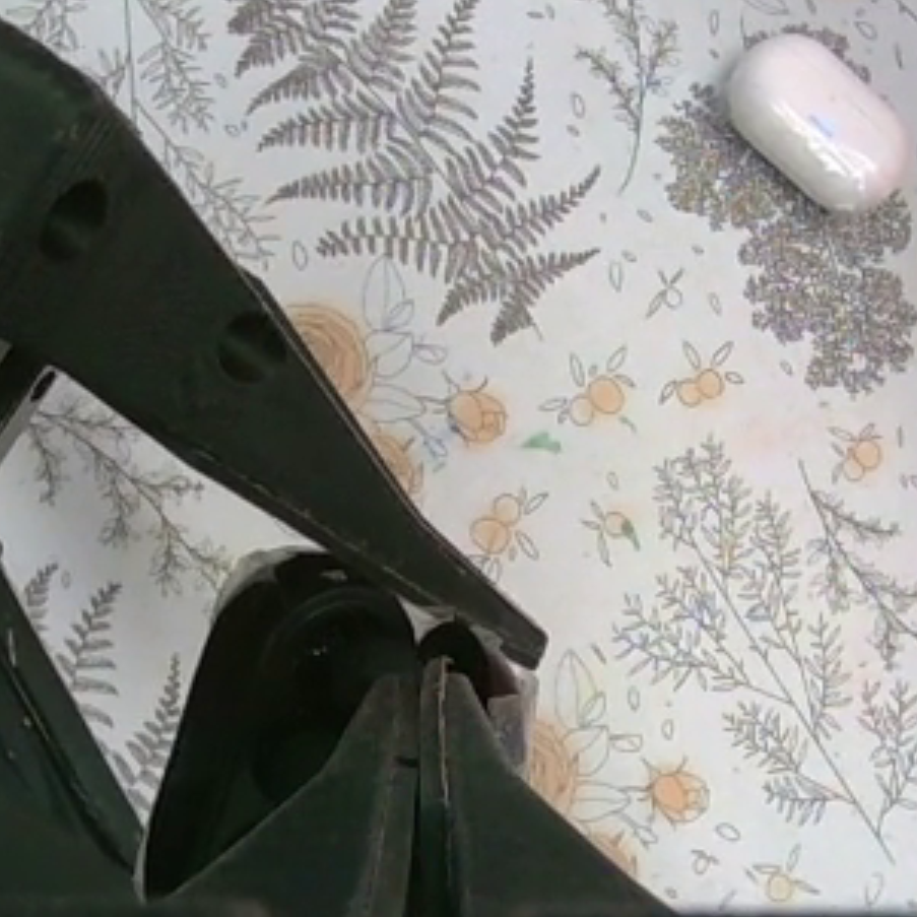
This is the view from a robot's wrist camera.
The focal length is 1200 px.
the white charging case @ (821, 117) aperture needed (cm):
3.9
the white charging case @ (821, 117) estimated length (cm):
6.7
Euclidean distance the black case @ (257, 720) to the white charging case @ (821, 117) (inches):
12.7
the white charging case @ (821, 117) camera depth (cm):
39.1
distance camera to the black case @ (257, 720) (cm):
15.9
